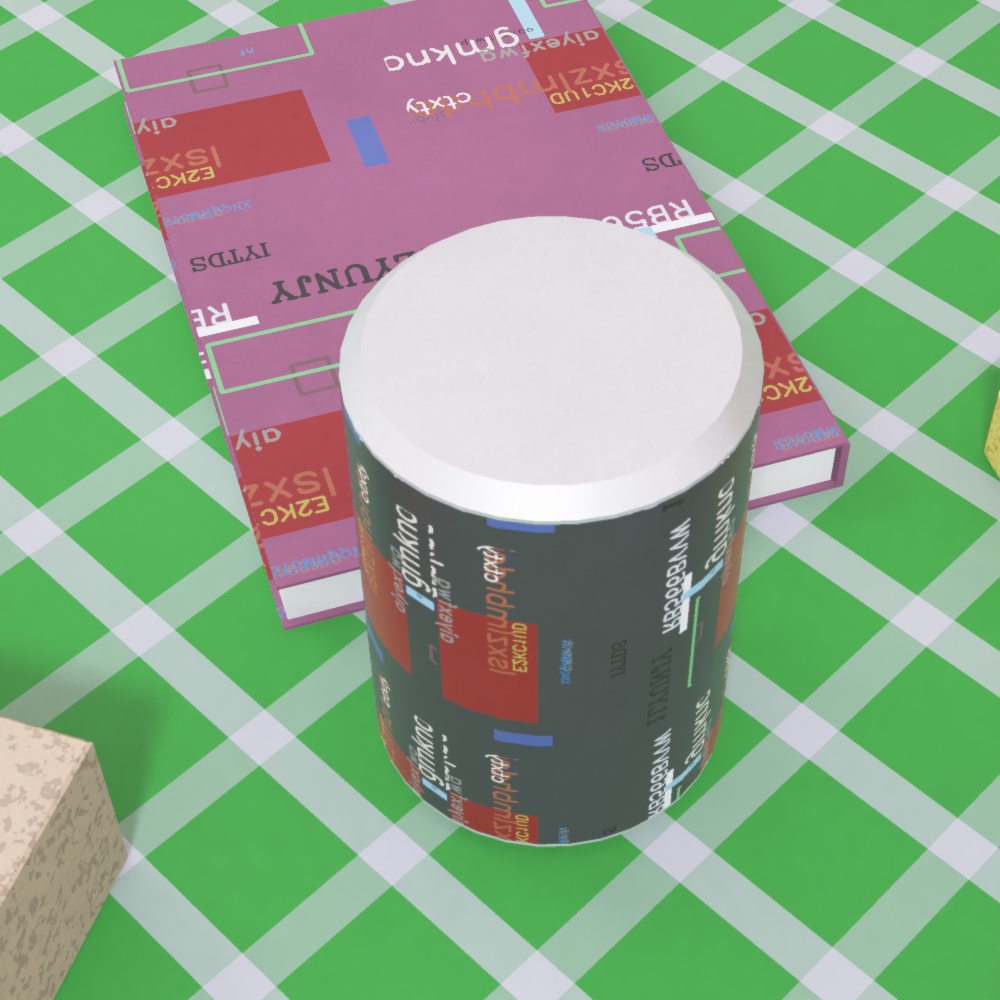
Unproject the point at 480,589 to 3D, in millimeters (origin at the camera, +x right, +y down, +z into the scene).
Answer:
(-3, 15, 333)

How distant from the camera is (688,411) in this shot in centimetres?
32.6

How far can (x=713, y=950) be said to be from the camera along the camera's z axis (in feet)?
1.253

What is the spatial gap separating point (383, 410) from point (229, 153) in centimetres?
21.4

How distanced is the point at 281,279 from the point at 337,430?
0.054 m

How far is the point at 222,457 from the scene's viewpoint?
46.9 cm

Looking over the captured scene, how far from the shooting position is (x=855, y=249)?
0.514m

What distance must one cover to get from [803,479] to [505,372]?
144 millimetres

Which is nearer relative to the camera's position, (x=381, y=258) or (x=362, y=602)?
(x=362, y=602)

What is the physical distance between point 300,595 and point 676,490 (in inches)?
5.31

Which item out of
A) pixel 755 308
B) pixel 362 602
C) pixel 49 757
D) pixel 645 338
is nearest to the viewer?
pixel 645 338

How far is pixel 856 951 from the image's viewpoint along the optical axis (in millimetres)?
381

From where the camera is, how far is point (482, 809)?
0.387 meters

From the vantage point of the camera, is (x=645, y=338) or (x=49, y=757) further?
(x=49, y=757)

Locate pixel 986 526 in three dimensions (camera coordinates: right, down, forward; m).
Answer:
(0.113, 0.006, 0.451)

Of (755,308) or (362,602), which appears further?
(755,308)

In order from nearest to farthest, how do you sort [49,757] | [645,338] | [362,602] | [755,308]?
[645,338] → [49,757] → [362,602] → [755,308]

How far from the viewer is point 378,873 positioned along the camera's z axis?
39.4 cm

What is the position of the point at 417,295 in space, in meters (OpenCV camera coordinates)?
(-0.015, -0.036, 0.345)

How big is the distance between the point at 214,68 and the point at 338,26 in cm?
3.9

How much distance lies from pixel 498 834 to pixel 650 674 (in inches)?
2.29

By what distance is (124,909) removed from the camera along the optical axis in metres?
0.390

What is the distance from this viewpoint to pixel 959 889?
39.0 cm
